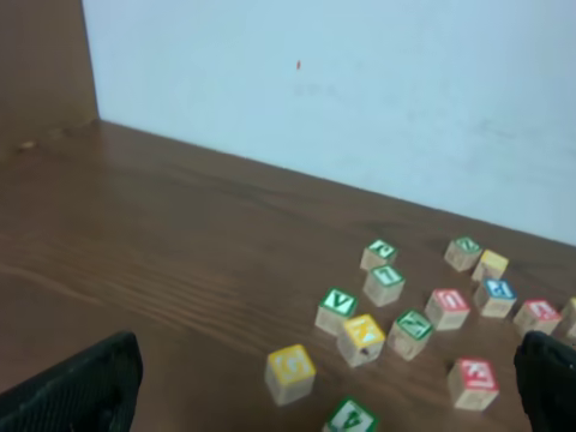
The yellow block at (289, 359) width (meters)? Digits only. 0.030
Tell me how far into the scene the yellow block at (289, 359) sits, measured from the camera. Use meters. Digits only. 0.315
